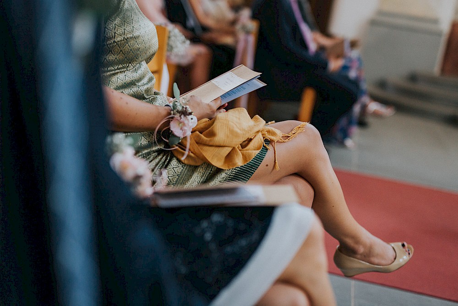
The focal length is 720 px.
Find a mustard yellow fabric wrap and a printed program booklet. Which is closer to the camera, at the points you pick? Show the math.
Mustard yellow fabric wrap: at (230, 139), depth ≈ 175.1 cm
Printed program booklet: at (225, 196), depth ≈ 134.8 cm
Compare the depths: 134.8 < 175.1
Answer: printed program booklet
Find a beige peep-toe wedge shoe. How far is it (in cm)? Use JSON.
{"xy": [367, 267], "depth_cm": 204.2}
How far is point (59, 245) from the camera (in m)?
1.24
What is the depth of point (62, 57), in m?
1.21
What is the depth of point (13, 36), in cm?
121.3
